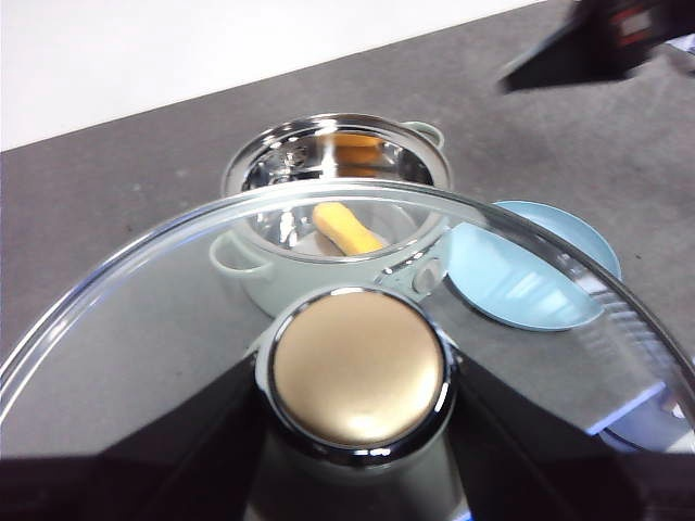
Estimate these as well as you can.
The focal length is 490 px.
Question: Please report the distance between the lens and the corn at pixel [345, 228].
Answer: 48.4 centimeters

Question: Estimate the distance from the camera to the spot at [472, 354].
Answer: 51.6 centimeters

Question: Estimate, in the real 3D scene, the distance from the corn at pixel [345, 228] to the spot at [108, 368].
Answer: 28.6 centimeters

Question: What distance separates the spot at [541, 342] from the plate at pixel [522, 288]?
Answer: 7.0 centimeters

